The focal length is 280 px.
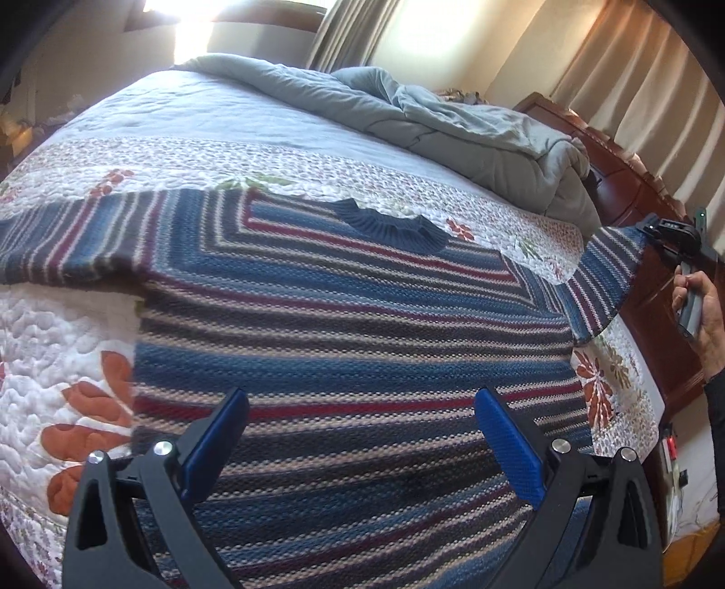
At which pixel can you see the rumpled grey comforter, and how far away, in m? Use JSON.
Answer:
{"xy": [453, 118], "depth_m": 0.716}

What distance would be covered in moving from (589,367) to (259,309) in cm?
55.0

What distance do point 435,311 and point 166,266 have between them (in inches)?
11.03

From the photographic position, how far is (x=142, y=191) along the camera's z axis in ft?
0.899

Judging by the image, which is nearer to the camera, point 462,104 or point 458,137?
point 458,137

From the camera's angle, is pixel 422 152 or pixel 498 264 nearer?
pixel 498 264

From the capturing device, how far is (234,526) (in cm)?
12.3

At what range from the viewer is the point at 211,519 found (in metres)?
0.118

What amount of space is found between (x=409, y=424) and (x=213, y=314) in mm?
183

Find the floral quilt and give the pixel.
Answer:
(68, 343)

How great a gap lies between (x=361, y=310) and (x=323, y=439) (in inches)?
5.01

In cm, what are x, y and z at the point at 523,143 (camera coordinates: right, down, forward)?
(53.9, -54.5, 69.0)

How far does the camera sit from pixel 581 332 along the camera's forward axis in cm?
40.5

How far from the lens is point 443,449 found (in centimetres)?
20.6

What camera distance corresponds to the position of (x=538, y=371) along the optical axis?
304 mm

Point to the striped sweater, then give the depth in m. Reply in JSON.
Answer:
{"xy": [344, 326], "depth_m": 0.247}

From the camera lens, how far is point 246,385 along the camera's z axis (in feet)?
0.605

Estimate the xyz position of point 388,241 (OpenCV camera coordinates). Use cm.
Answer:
(3.6, -8.9, 37.0)

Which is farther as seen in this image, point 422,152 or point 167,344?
point 422,152

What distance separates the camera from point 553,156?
0.701 metres

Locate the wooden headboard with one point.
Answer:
[634, 191]
